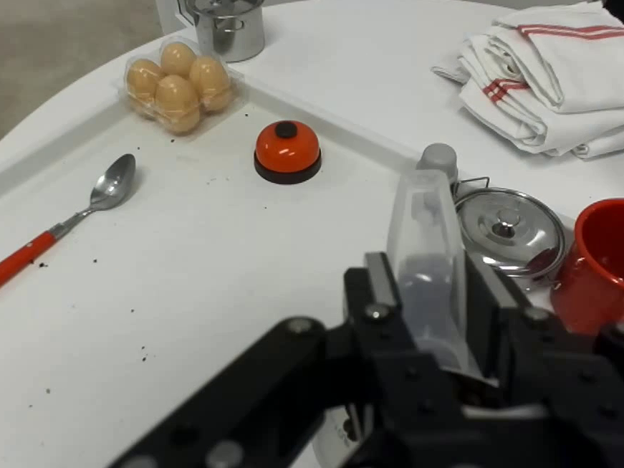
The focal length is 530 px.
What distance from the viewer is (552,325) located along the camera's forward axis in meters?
0.125

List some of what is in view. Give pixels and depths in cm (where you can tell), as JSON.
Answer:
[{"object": "orange bell", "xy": [287, 151], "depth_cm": 51.0}, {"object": "grey shaker", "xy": [438, 160]}, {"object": "spoon", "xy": [49, 228], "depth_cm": 50.3}, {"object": "lidded pot", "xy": [510, 233], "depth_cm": 42.5}]

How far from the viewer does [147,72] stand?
549 millimetres

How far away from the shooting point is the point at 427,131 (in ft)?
1.912

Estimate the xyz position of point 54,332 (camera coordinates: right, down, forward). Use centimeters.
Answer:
(-21.0, 8.1, 43.4)

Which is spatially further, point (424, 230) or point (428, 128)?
point (428, 128)

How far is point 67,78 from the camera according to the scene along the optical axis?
2118 millimetres

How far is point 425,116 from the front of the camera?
0.600 meters

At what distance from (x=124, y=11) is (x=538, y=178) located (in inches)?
96.20

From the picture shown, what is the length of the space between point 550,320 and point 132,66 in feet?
1.741

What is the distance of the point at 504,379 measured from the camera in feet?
0.415

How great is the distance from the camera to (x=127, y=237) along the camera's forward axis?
494mm

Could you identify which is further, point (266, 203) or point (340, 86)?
point (340, 86)

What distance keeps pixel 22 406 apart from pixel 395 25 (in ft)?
2.091

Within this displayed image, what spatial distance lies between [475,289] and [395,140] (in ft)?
1.465

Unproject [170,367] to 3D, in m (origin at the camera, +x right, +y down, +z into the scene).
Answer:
(-0.109, 0.103, 0.409)

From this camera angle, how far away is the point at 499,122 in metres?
0.545

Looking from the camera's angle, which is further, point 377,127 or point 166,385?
point 377,127
